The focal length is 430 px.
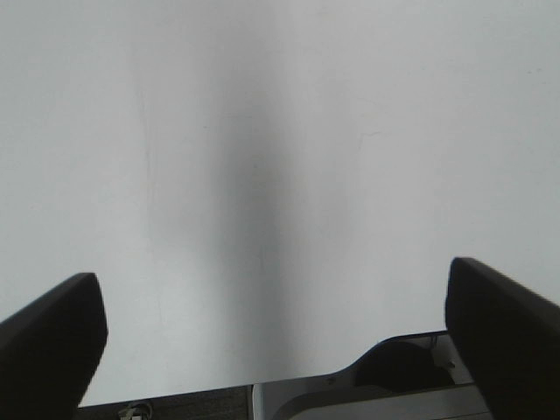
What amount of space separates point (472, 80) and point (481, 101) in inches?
0.78

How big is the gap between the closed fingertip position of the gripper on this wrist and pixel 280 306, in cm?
23.3

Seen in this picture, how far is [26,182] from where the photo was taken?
312 mm

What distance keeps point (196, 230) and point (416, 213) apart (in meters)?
0.18

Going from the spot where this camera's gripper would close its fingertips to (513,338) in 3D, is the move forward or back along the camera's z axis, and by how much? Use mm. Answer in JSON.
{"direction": "back", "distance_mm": 28}

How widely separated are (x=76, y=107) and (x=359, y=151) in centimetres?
21.9

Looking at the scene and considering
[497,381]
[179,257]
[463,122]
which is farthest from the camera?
[463,122]

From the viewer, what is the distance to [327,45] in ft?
1.15

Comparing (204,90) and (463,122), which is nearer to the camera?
(204,90)

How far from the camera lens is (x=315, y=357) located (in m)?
0.35

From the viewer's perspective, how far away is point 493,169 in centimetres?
37.7

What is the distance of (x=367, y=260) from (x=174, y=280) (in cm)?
15.6

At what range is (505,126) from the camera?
0.38m

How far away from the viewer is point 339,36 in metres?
0.35

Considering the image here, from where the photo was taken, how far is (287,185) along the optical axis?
346mm

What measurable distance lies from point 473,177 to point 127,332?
30.9 centimetres

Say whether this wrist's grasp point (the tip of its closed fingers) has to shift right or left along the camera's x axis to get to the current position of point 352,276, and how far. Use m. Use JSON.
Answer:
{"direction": "right", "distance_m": 0.061}

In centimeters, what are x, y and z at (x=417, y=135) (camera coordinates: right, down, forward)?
(11.7, -4.7, 36.5)

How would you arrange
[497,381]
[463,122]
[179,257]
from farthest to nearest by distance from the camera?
1. [463,122]
2. [179,257]
3. [497,381]

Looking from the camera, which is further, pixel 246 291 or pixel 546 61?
pixel 546 61

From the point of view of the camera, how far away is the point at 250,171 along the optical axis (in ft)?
1.12

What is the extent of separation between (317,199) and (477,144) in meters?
0.15

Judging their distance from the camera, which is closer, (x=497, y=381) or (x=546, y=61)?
(x=497, y=381)

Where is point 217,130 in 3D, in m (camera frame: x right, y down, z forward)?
(-0.047, -0.047, 0.336)

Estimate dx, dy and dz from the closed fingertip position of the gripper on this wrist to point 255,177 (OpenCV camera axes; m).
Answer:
(-0.018, -0.043, 0.221)

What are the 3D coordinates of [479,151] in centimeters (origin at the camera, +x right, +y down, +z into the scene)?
(17.4, -3.4, 37.5)

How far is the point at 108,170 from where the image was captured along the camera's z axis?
1.057ft
